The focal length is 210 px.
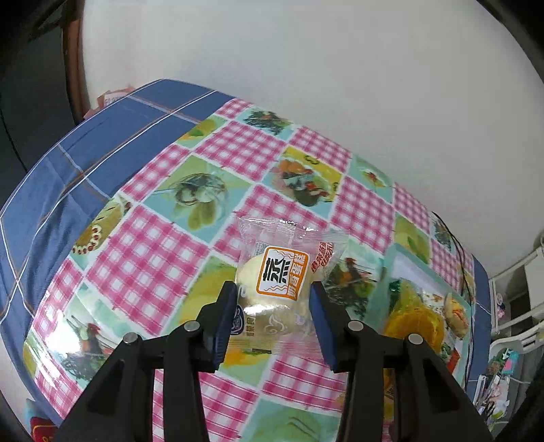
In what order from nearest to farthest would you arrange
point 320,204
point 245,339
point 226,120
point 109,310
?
point 245,339 < point 109,310 < point 320,204 < point 226,120

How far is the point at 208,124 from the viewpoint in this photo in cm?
34.7

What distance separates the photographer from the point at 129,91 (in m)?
0.511

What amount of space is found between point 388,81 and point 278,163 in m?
0.286

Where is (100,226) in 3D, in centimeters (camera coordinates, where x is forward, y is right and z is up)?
(20.8, -22.5, 1.0)

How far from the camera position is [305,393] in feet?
0.599

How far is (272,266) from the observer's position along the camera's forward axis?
4.54 inches

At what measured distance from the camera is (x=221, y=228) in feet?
0.841

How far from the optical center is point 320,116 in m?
0.388

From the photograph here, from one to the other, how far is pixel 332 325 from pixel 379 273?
0.841ft

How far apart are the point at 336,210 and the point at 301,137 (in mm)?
172

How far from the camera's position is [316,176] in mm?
341

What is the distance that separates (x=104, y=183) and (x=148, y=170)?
77mm

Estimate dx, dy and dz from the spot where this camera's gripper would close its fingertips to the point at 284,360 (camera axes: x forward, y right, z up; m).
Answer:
(0.068, 0.014, -0.104)

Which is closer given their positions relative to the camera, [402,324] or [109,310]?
[402,324]

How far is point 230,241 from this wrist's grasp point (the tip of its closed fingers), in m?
0.133

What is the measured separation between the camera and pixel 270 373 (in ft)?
0.615

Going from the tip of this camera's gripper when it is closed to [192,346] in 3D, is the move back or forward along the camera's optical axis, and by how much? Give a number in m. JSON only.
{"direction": "back", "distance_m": 0.063}

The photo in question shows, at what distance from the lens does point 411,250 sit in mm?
325

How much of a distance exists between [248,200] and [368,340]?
24.8 cm

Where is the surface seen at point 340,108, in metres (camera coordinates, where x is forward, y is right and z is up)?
(0.360, 0.143, 0.260)

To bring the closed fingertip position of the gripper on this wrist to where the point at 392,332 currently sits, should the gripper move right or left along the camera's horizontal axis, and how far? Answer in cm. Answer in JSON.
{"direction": "right", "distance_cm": 9.3}

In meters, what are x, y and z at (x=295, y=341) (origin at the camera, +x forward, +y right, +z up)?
(0.119, 0.015, -0.068)

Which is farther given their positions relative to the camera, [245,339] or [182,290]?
[182,290]

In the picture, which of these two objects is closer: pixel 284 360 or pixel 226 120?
pixel 284 360

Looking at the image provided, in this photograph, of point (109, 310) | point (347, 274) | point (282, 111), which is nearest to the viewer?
point (109, 310)

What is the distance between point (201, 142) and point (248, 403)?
1.240ft
